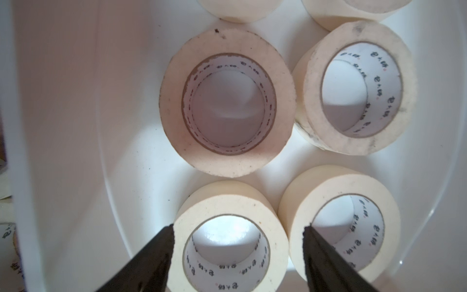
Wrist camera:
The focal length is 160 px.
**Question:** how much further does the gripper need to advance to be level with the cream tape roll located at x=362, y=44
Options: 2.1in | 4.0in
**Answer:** 2.1in

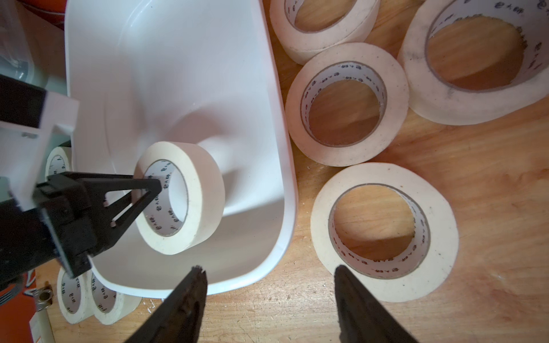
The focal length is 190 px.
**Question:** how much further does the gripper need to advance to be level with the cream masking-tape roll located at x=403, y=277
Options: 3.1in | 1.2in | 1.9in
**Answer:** 1.9in

